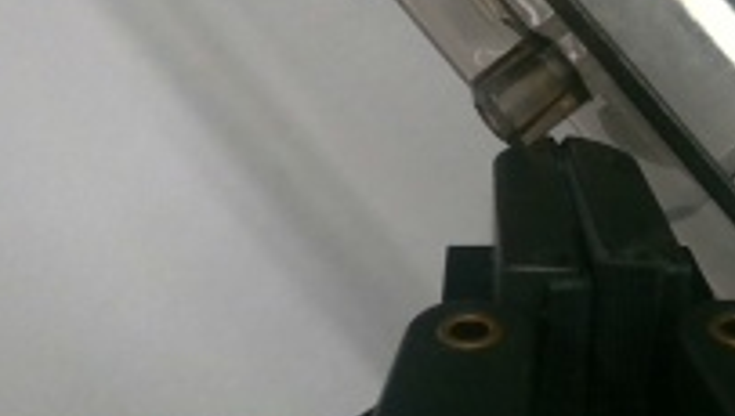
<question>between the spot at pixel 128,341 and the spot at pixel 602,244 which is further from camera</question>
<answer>The spot at pixel 128,341</answer>
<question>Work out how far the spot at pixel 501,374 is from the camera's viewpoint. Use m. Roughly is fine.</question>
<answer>About 0.06 meters</answer>
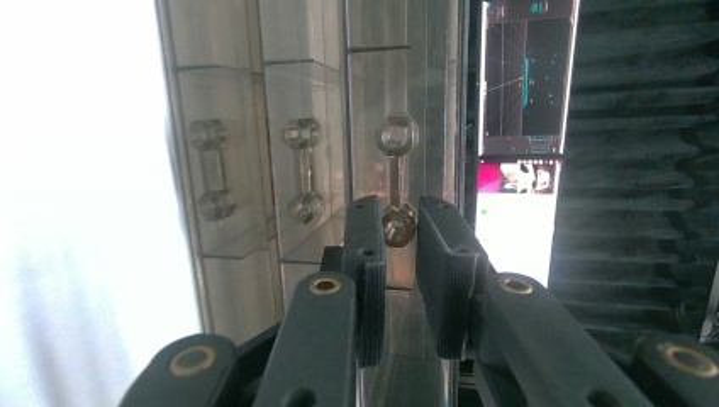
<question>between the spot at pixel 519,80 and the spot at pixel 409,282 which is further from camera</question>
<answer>The spot at pixel 519,80</answer>
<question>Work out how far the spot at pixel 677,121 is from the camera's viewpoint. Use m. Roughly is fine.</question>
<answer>About 1.60 meters</answer>
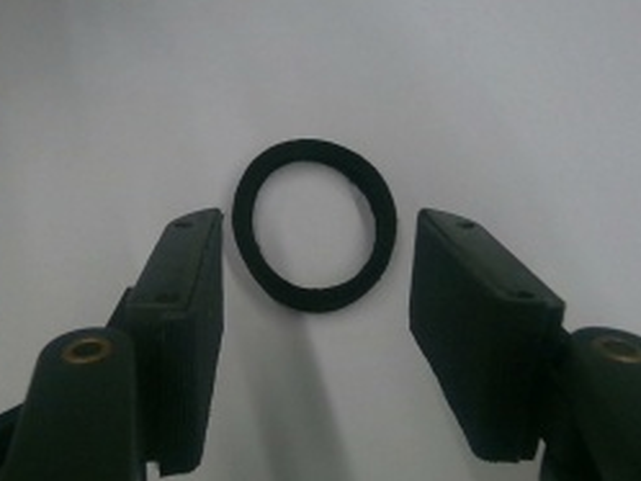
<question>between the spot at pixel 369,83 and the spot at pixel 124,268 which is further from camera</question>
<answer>The spot at pixel 369,83</answer>
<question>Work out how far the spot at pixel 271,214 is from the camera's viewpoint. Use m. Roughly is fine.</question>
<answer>About 0.15 meters</answer>
